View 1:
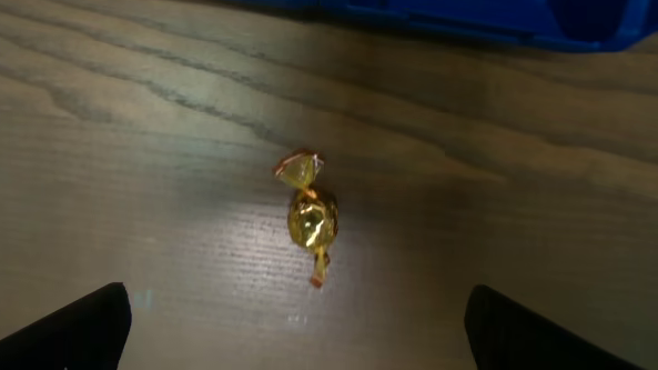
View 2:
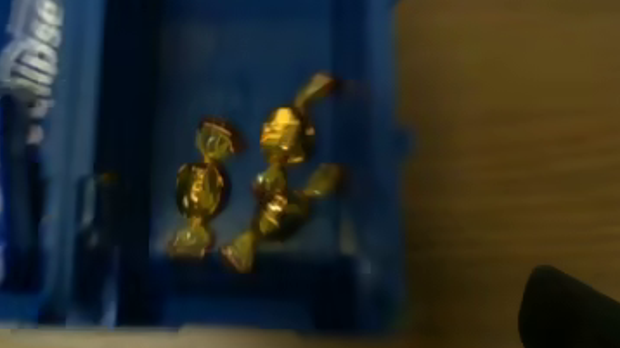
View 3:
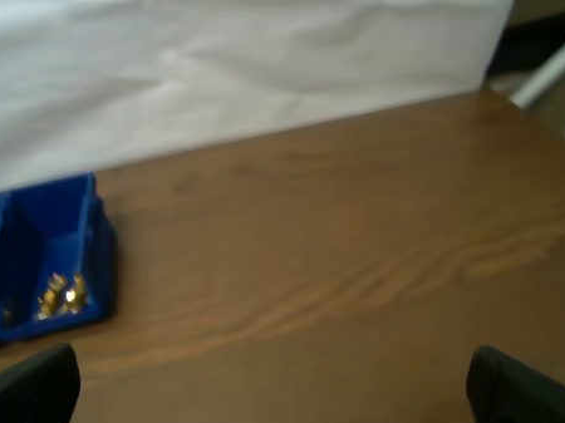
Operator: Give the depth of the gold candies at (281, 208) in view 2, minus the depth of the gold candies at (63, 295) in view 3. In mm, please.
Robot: -197mm
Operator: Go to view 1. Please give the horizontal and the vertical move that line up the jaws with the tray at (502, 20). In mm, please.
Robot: right: 69mm and up: 61mm
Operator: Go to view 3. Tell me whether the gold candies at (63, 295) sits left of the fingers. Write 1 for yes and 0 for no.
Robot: 1
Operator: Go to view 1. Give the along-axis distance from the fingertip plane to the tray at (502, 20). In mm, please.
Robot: 65mm
